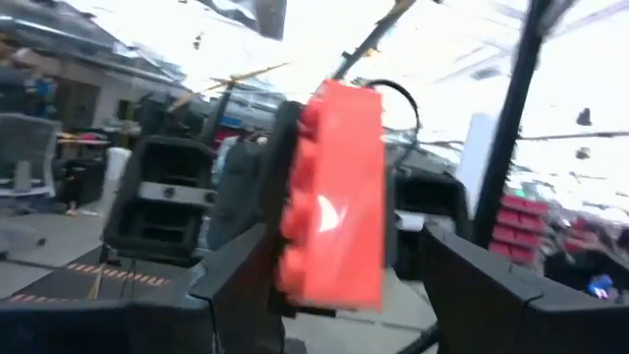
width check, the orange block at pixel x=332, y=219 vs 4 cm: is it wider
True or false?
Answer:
false
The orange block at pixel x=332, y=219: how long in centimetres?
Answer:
7 cm
